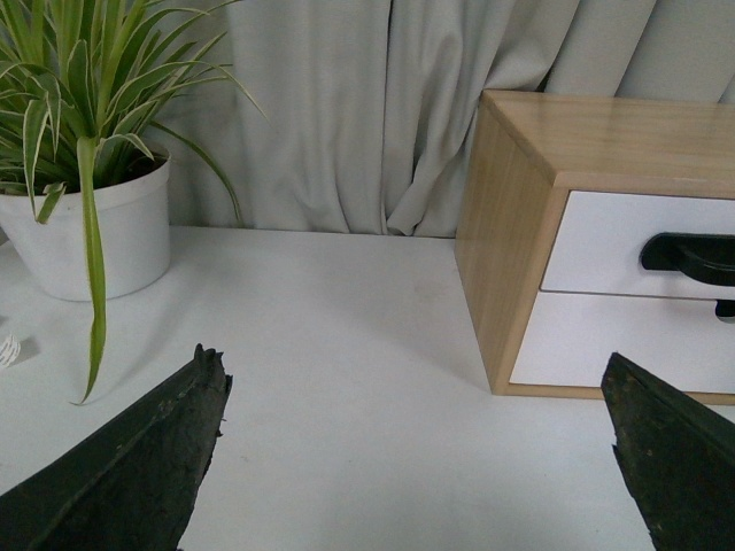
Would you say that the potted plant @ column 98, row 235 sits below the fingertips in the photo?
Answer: no
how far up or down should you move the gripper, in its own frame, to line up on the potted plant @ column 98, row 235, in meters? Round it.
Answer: 0.08 down
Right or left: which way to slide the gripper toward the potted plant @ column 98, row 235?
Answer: left
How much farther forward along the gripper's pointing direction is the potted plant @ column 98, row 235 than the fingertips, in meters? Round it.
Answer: 0.25
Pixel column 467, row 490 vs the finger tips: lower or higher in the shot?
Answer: lower
